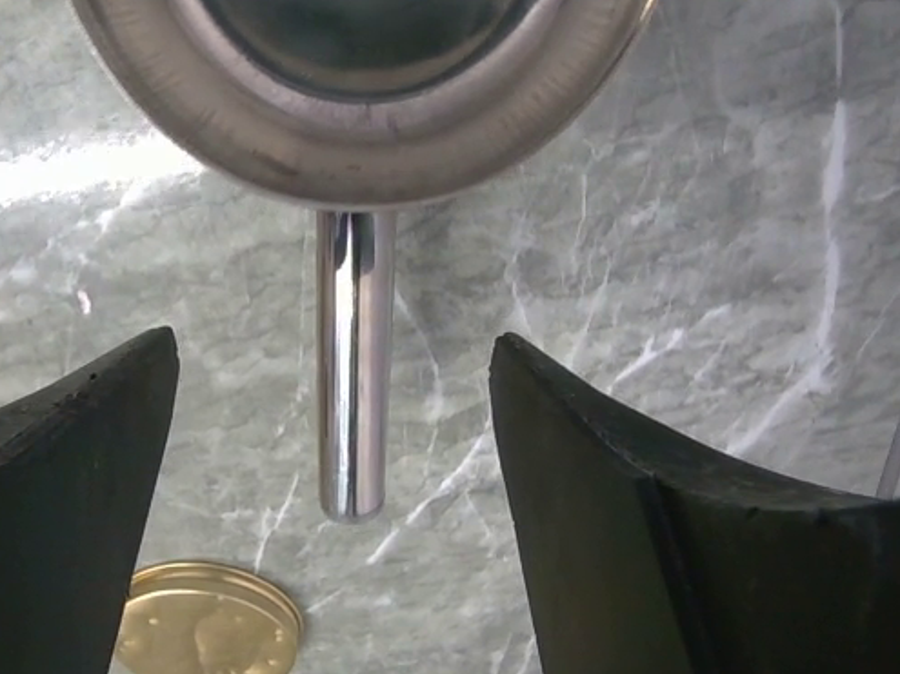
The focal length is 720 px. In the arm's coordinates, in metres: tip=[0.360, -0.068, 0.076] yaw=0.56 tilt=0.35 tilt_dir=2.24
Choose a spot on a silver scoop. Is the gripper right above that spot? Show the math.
Silver scoop: at (362, 17)
Where the gripper would land: (335, 296)
Gap right in the picture: about 0.004 m
Gap up in the picture: about 0.054 m
Picture right, in the arm's axes = (cos(yaw), sin(yaw)) = (cos(0.56), sin(0.56)) = (0.847, 0.531)
Picture up, in the arm's axes = (-sin(yaw), cos(yaw)) = (-0.531, 0.847)
Move = gap right * picture right + gap up * picture up = 0.004 * (0.847, 0.531) + 0.054 * (-0.531, 0.847) = (-0.025, 0.048) m
Goal = tip + move = (0.360, -0.068) + (-0.025, 0.048) = (0.335, -0.020) m
Distance to move = sqrt((-0.025)^2 + 0.048^2) = 0.054 m
Lined up (within 0.02 m)? 0.054 >= 0.02, so no
